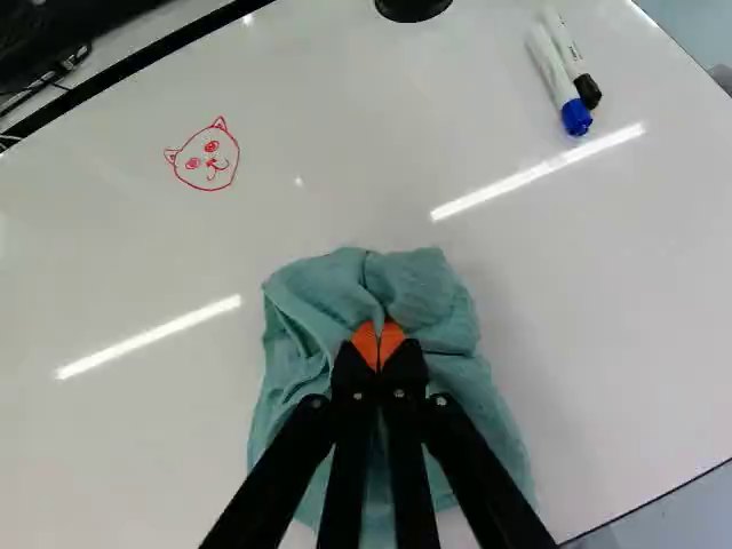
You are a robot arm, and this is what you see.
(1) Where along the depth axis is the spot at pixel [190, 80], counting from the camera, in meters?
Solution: 0.318 m.
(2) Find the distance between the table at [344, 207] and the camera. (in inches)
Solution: 9.9 in.
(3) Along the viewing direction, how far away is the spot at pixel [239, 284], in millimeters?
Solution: 248 mm.
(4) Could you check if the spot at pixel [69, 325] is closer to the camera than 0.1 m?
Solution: Nope.
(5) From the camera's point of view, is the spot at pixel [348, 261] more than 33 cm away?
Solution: Nope.
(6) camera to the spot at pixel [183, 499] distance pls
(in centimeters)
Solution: 20.9 cm.
